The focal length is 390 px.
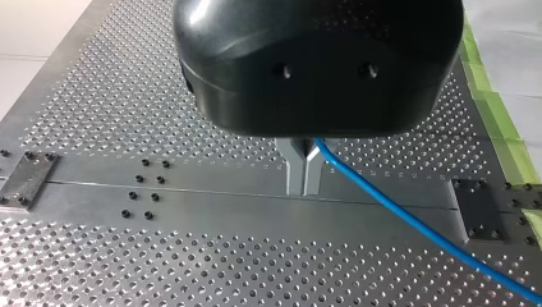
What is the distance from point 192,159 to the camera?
58.3cm

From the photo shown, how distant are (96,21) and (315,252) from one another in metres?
0.687

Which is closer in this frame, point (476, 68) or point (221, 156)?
point (221, 156)

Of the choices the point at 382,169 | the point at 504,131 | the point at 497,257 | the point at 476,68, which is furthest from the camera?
the point at 476,68

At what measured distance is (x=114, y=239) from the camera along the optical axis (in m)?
0.496

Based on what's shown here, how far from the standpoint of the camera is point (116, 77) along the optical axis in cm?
70.5

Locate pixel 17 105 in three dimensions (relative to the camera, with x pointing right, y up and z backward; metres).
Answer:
(-0.432, 0.100, -0.651)

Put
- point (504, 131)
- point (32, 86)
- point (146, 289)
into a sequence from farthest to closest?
point (32, 86) > point (504, 131) > point (146, 289)

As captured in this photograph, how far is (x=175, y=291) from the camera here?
45.0 cm

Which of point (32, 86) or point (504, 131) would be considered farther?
point (32, 86)

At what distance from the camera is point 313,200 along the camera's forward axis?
1.771 ft

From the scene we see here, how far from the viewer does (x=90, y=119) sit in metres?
0.632

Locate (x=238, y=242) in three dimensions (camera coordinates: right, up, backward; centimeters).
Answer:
(-4.7, -9.7, -49.3)

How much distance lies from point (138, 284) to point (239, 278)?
0.384 feet

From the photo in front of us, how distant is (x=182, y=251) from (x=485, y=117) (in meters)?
0.537

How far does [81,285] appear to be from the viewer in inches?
17.76

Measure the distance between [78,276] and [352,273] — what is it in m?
0.324

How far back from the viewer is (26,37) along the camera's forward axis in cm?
79.6

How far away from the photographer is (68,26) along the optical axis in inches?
32.45

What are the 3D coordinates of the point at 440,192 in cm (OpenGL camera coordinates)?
(23.4, -3.8, -55.3)

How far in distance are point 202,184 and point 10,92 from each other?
1.355 ft

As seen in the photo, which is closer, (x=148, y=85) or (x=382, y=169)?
(x=382, y=169)

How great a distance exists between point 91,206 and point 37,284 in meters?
0.113
